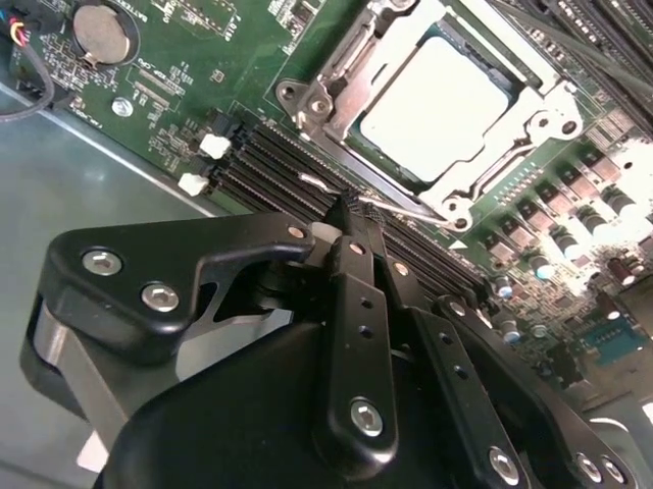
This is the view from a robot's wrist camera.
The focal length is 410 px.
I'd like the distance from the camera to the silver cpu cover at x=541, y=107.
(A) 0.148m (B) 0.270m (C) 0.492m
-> A
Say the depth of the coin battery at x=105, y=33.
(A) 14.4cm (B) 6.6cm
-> A
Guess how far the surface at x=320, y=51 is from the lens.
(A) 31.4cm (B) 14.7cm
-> B
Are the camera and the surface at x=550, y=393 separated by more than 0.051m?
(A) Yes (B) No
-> A
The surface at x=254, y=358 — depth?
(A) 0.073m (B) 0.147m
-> A
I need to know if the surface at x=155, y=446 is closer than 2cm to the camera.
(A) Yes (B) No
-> B
